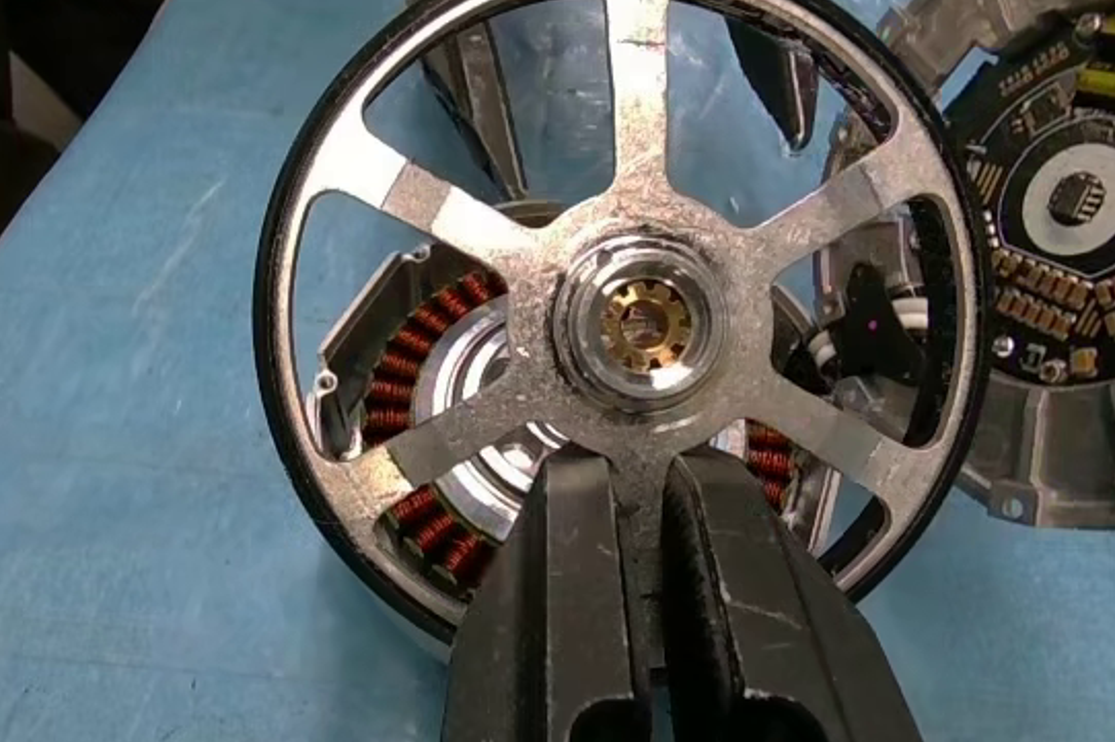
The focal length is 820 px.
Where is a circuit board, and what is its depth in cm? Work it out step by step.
Position in the image: (1078, 132)
Opposite edges: (1075, 17), (1081, 383)
Apparent size = √((1081 - 1075)² + (383 - 17)²) = 366 px
Physical size ≈ 5.4 cm
Distance = focal length × physical size / apparent size = 820 × 5.4 / 366 = 12.1 cm
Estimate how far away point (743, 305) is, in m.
0.091
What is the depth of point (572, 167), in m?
0.219
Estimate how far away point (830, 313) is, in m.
0.120
